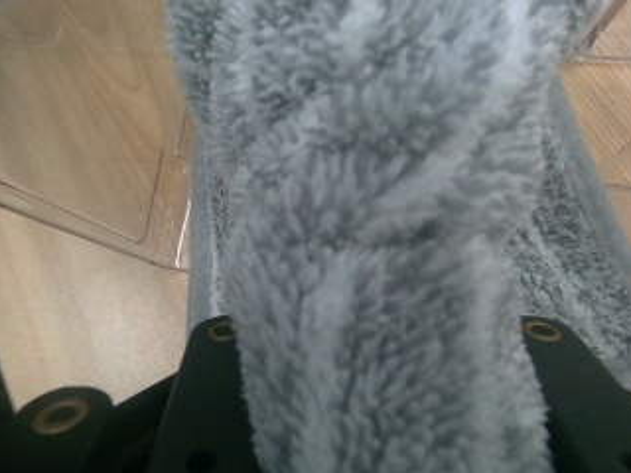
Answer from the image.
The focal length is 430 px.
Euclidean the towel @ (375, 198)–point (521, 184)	22 mm.
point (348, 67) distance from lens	61 mm.
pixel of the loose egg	Loose egg not visible.
